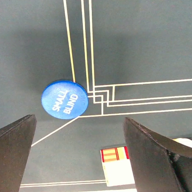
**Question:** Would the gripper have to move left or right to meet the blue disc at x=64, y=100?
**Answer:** Left.

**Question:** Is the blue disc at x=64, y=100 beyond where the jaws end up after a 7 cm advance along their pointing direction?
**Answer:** No.

